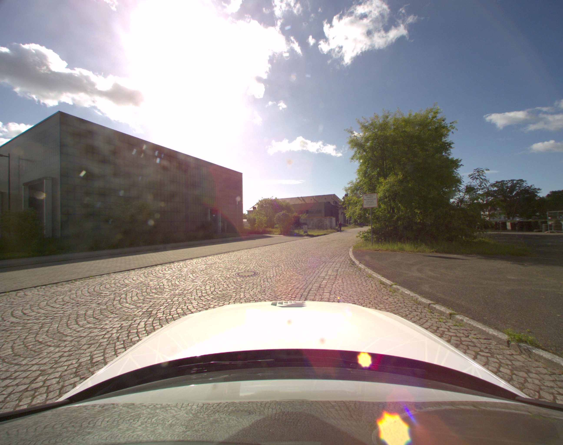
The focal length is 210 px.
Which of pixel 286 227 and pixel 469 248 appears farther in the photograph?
pixel 286 227

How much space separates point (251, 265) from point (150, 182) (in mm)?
20917

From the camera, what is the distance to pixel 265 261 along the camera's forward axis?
27.4 ft

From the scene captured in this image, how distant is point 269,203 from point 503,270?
3825 cm

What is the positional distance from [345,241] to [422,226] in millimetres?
6642

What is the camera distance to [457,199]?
12.2 meters

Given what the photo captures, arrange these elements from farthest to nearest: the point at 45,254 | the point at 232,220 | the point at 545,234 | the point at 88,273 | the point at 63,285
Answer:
the point at 232,220 → the point at 545,234 → the point at 45,254 → the point at 88,273 → the point at 63,285

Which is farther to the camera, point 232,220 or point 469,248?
point 232,220

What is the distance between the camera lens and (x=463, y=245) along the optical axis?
9.76m

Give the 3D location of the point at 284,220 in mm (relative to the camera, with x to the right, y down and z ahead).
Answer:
(-71, -153, 27967)

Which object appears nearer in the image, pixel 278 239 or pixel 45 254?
pixel 45 254

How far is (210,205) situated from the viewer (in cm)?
3004

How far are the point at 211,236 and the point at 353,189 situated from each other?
13917 mm

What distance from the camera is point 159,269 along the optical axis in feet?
23.6

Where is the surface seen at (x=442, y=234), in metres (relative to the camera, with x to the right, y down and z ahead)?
(8.69, 0.72, 11.66)

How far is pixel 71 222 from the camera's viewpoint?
1688cm

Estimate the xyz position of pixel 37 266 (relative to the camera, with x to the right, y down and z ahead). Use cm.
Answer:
(-933, 167, 794)

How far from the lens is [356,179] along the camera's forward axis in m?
15.3

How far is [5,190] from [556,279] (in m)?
40.2

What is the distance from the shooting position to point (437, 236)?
1134 cm

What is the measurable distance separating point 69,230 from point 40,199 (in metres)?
5.77

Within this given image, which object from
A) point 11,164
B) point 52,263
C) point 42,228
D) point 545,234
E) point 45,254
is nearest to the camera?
point 52,263

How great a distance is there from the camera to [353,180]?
1650 cm
